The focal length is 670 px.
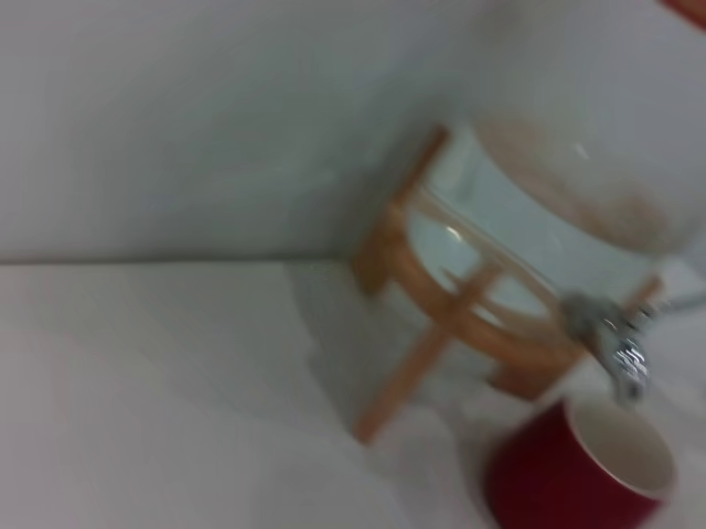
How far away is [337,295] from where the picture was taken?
0.519 metres

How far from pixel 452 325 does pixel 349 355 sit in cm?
11.2

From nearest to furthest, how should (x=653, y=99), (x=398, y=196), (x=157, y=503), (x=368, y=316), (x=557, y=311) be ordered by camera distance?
(x=157, y=503) → (x=557, y=311) → (x=398, y=196) → (x=368, y=316) → (x=653, y=99)

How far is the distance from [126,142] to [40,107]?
5.2 centimetres

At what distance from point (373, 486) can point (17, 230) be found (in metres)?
0.257

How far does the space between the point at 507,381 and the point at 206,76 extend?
1.031 feet

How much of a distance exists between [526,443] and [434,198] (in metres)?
0.164

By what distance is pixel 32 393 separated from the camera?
351mm

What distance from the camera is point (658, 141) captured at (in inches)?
27.90

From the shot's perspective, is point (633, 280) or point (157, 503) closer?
point (157, 503)

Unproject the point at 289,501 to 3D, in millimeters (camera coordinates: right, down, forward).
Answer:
(-31, 128, 369)

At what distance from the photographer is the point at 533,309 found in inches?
15.75

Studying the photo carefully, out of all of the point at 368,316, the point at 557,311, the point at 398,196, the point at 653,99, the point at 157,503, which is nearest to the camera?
the point at 157,503

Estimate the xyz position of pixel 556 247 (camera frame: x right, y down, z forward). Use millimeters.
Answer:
(118, -11, 378)

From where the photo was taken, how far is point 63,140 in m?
0.362

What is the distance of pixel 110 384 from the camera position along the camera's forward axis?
0.375 m

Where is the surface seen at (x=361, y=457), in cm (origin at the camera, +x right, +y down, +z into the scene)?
(1.0, 11.7, 41.4)

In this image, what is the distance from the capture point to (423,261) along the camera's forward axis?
413 mm

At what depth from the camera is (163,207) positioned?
0.434 m

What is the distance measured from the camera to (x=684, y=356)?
0.695 m

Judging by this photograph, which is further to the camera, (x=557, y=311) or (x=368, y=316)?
(x=368, y=316)

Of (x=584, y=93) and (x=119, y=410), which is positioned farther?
(x=584, y=93)

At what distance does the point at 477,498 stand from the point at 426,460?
0.039 meters
